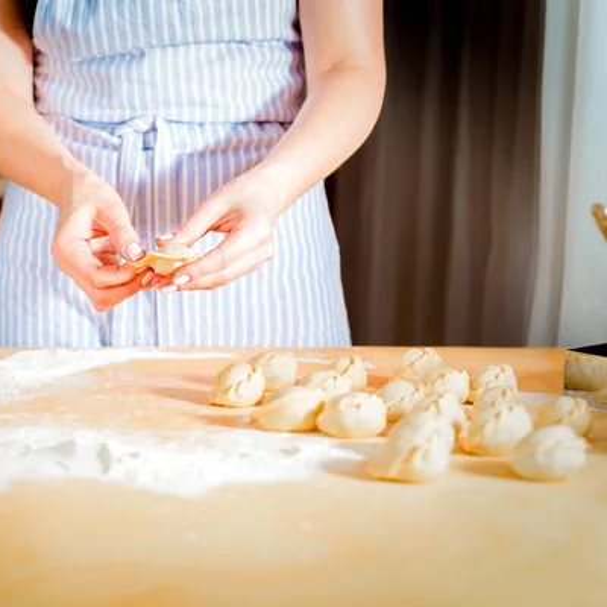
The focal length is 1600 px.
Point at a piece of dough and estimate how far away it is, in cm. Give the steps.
Location: (415, 449)
Edges: (371, 475), (451, 427)
Span in pixels = √((451 - 371)² + (475 - 427)²) = 93 px
Actual span ≈ 5.8 cm
Depth = focal length · actual span / span in pixels = 1600 · 5.8 / 93 = 99.8 cm
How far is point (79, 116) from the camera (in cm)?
158.3
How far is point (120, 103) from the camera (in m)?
1.562
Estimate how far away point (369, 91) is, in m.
1.516
